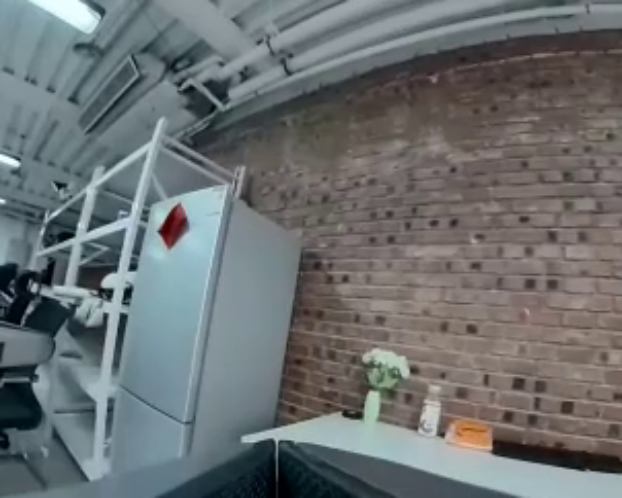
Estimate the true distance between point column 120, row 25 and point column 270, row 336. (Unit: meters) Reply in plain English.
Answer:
That's roughly 2.32 m.
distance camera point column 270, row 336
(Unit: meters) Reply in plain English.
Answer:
Maybe 1.27 m.
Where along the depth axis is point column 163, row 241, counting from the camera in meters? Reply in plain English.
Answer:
It's roughly 1.18 m from the lens.
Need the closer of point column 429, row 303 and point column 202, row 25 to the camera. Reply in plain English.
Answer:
Pretty sure it's point column 429, row 303.
